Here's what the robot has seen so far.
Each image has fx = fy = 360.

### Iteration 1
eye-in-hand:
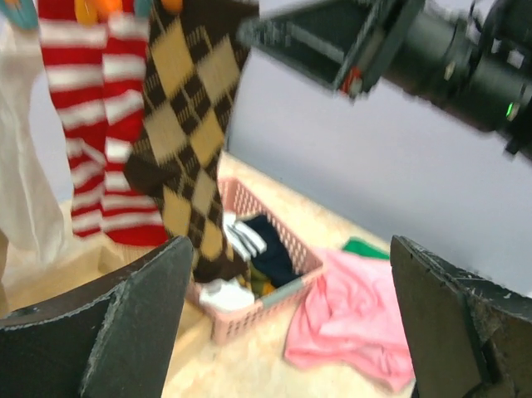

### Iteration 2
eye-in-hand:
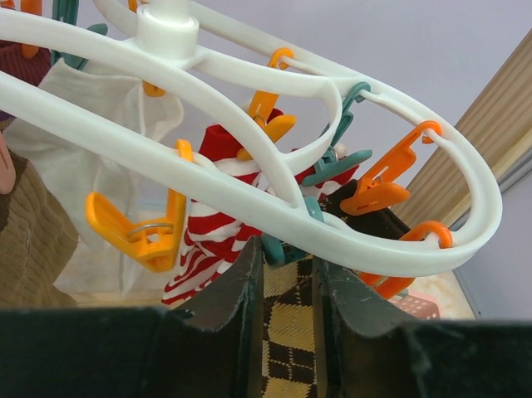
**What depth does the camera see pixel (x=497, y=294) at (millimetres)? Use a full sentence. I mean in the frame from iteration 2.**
The estimated depth of pixel (x=497, y=294) from the camera is 771 mm.

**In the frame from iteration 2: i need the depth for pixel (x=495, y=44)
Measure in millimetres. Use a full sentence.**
From where the picture was taken, pixel (x=495, y=44) is about 517 mm away.

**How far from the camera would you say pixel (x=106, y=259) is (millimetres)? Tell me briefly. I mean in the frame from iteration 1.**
The camera's distance to pixel (x=106, y=259) comes out to 585 mm.

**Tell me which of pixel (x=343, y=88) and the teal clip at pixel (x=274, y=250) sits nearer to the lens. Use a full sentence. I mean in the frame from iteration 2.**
The nearer to the camera, of pixel (x=343, y=88) and the teal clip at pixel (x=274, y=250), is the teal clip at pixel (x=274, y=250).

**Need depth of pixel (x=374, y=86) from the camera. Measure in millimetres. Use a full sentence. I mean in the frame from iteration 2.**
Seen from the camera, pixel (x=374, y=86) lies at a depth of 193 mm.

